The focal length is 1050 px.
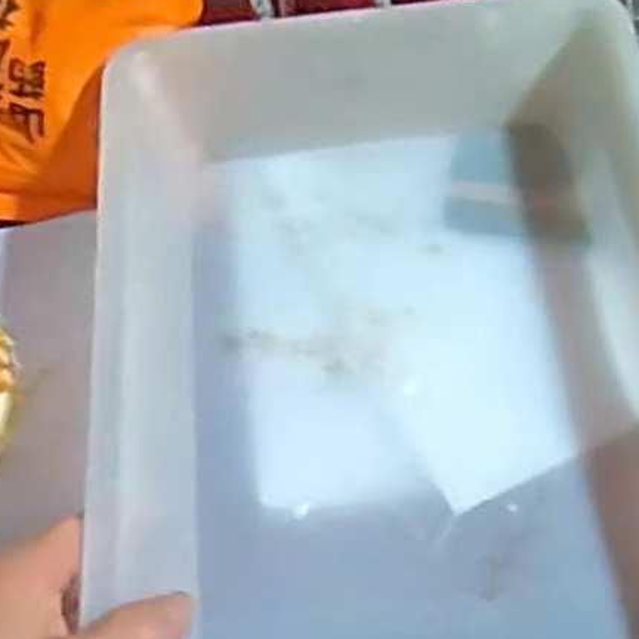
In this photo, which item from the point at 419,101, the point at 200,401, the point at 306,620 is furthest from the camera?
the point at 419,101

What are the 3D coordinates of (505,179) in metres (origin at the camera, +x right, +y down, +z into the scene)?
(0.096, -0.072, 0.533)

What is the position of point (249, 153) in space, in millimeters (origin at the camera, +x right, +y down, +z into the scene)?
(-36, -86, 538)

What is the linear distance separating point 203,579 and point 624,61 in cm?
29.3

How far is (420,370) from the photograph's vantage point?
480mm

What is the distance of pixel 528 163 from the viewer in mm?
528

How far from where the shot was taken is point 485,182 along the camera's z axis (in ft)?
1.744

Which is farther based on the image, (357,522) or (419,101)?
(419,101)

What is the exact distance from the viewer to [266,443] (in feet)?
1.535

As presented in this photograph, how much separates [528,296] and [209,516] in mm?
175

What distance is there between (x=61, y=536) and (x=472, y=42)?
0.296 meters

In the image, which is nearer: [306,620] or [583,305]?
[306,620]

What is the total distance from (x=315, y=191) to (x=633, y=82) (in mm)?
166

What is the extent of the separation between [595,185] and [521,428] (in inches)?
4.90

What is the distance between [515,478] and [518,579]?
0.041 meters

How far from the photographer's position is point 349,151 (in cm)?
54.2

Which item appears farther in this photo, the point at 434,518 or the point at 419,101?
the point at 419,101

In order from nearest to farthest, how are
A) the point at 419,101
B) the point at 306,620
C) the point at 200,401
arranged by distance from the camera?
1. the point at 306,620
2. the point at 200,401
3. the point at 419,101

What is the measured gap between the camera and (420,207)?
1.722 feet

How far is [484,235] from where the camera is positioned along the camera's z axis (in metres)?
0.514

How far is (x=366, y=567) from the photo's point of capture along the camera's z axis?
442 mm

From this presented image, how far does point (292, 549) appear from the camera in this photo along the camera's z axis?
1.465 feet

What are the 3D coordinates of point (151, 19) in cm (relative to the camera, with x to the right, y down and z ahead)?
(-8.2, -14.7, 51.1)
